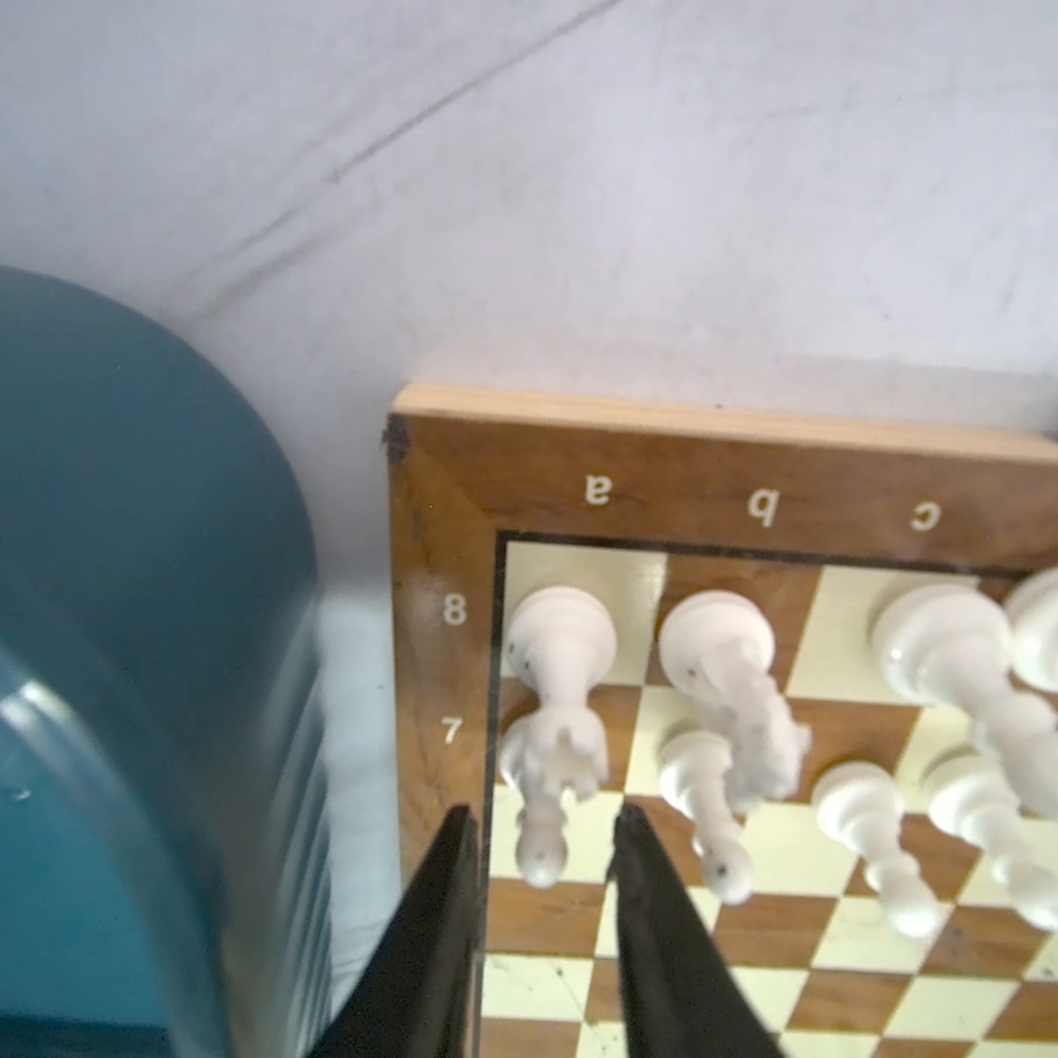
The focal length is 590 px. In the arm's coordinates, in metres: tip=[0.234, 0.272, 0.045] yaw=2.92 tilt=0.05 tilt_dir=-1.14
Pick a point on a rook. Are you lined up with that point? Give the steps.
Rook: at (558, 632)
Spot straight below the gripper: (540, 690)
Gap right in the picture ~ 0.003 m
Gap up in the picture ~ 0.030 m
Picture right, in the arm's axes = (cos(yaw), sin(yaw)) = (cos(2.92), sin(2.92)) = (-0.976, 0.220)
Picture up, in the arm's axes = (-sin(yaw), cos(yaw)) = (-0.220, -0.976)
Move = gap right * picture right + gap up * picture up = 0.003 * (-0.976, 0.220) + 0.030 * (-0.220, -0.976) = (-0.010, -0.029) m
Goal = tip + move = (0.234, 0.272) + (-0.010, -0.029) = (0.224, 0.243) m
Length of the move = sqrt((-0.010)**2 + (-0.029)**2) = 0.031 m
Lined up (within 0.02 m)? 0.031 >= 0.02, so no
